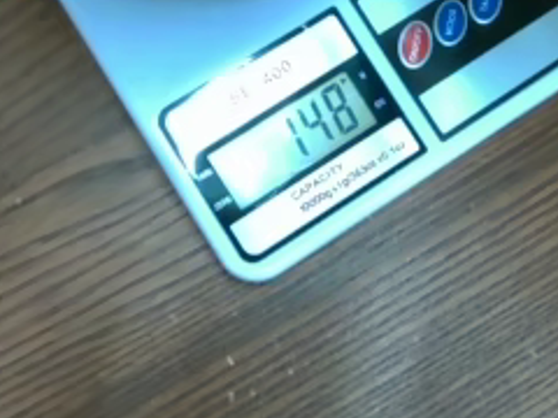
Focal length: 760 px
Query: Trimming one side off the image so that the white scale at (380,33) stays in, which side goes, the right or left?
Result: left
Query: Would nudging the camera rightward bring the white scale at (380,33) closer to the middle of the view?
Result: yes
